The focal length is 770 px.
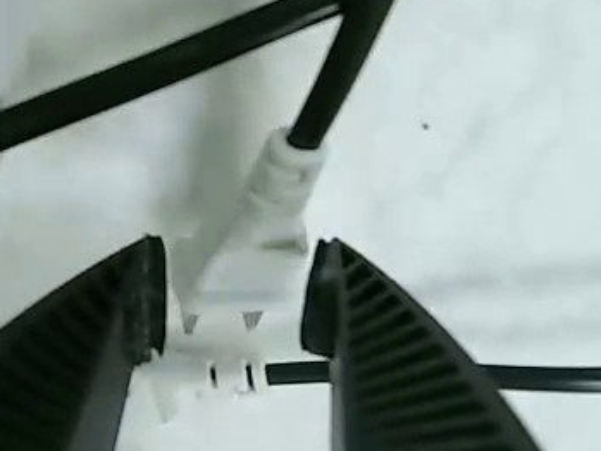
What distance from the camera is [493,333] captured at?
0.531 ft

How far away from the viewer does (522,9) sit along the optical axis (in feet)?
0.391

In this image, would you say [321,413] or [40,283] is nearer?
[40,283]

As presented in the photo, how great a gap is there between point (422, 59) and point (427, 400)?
0.179ft

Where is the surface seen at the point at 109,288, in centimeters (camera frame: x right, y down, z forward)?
(-2.9, 1.0, 11.5)

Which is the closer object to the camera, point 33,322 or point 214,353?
point 33,322

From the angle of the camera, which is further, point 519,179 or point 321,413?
point 321,413

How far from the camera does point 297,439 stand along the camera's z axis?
0.180 meters

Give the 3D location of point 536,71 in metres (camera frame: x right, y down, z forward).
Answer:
(0.037, -0.024, 0.126)

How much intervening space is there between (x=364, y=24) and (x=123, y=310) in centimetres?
5.4

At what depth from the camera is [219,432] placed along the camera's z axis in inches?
6.97

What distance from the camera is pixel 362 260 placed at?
0.405ft

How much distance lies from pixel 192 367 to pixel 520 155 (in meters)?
0.075

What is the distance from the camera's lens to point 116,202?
137mm

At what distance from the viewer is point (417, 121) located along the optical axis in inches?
5.13

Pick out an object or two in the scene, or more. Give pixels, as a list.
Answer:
- small white plug (254, 241)

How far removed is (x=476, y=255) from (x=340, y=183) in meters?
0.031

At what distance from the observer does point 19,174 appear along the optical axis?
132 mm
